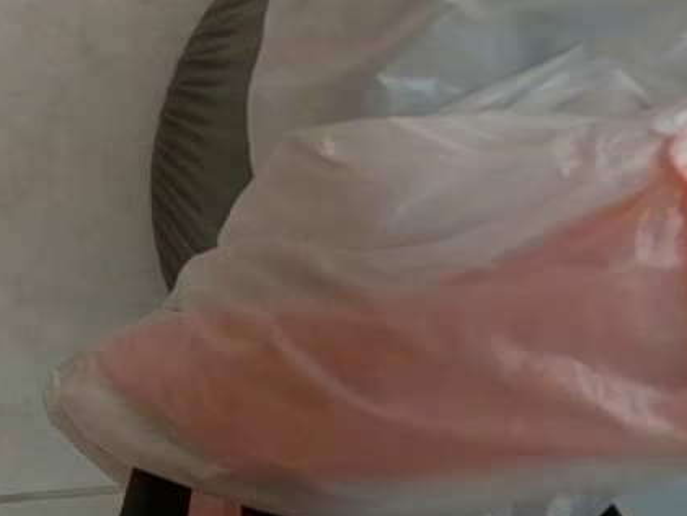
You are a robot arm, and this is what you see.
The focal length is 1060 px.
Point (139, 51) sits 34.3 centimeters from the camera.
Along the camera's viewing axis, point (128, 133) is 34.4 centimeters out.
Looking through the camera, point (17, 407) is about 34.1 centimeters away.
